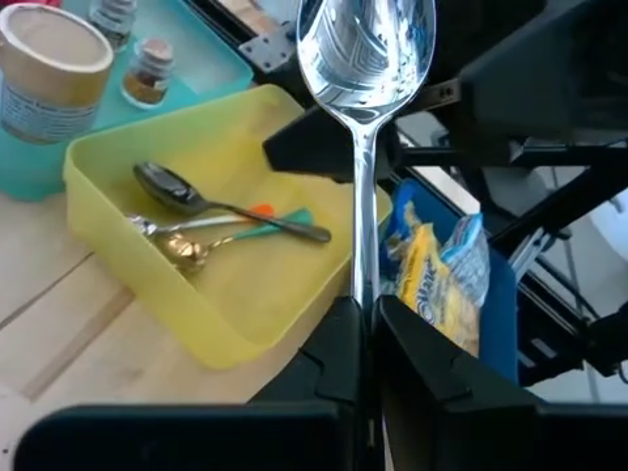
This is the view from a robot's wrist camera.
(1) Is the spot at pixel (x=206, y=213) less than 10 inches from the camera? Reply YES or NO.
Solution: NO
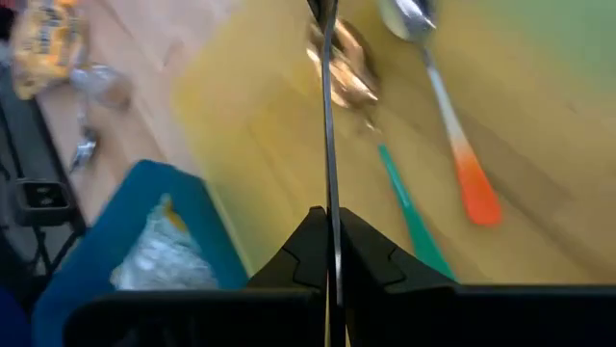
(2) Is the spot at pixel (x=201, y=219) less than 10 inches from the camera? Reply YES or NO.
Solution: YES
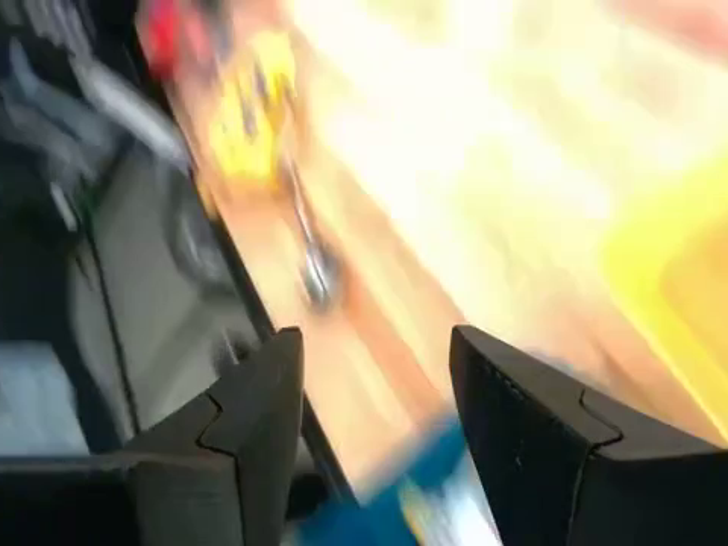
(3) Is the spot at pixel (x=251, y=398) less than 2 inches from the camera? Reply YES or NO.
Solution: NO
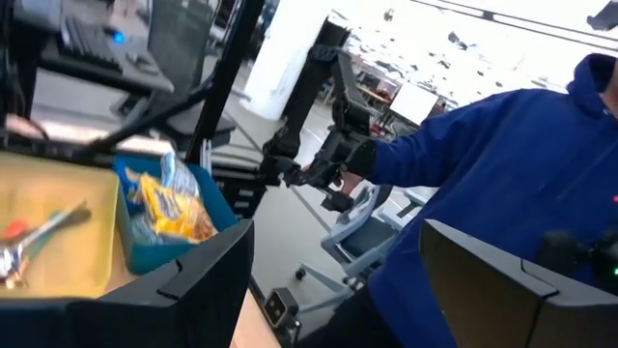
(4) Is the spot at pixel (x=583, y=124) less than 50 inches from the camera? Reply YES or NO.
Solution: YES
